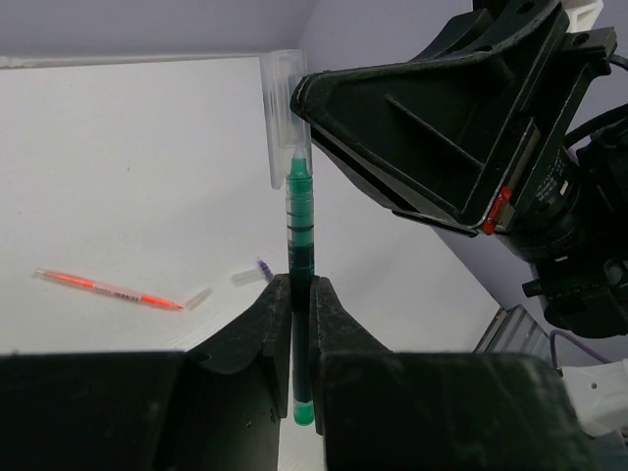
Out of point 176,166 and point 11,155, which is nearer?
point 11,155

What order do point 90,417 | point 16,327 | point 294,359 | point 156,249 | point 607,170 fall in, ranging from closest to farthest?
1. point 90,417
2. point 294,359
3. point 607,170
4. point 16,327
5. point 156,249

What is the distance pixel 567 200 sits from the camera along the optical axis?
0.201m

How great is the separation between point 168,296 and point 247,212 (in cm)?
17.4

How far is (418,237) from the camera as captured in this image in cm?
72.2

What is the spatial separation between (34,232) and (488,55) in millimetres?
444

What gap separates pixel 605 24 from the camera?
0.521m

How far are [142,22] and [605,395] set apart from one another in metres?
0.777

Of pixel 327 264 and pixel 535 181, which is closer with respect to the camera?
pixel 535 181

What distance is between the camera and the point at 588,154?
198 millimetres

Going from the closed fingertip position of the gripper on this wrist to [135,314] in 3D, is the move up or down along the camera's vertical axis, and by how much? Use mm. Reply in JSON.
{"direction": "down", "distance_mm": 61}

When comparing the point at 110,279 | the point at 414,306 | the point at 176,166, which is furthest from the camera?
the point at 414,306

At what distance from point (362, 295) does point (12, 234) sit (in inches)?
16.99

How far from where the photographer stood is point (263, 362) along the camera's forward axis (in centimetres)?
7.2

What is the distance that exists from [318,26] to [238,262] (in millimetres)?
595

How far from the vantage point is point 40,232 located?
0.400 m

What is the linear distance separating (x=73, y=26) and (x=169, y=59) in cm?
15.6

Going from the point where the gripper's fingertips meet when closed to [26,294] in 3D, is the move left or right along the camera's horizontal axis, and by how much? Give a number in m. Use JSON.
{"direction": "left", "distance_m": 0.272}

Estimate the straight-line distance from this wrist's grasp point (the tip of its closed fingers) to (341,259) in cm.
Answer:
44.6

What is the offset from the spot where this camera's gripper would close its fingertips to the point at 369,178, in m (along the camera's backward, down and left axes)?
(-0.001, -0.041, -0.026)

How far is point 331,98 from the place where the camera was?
0.124 m

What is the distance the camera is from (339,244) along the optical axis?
608 mm

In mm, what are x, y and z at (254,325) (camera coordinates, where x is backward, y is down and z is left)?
(-94, 21, 15)

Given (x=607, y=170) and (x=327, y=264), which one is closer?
(x=607, y=170)

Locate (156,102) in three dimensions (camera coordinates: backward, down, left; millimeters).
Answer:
(-583, -212, 245)

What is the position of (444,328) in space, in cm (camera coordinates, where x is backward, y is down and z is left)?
(-62.4, 14.2, -20.9)

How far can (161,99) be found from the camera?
0.590 m
